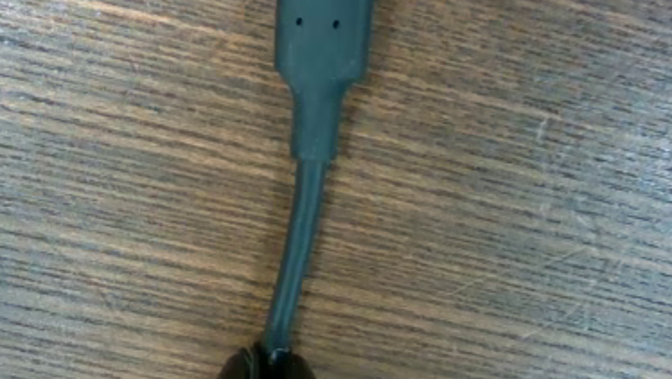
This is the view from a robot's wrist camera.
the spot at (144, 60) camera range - 79 mm.
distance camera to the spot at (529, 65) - 85 mm.
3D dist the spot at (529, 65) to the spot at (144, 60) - 54 mm.
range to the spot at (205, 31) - 79 mm.
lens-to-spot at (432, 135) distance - 87 mm.
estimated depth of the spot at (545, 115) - 87 mm.
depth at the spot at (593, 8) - 83 mm.
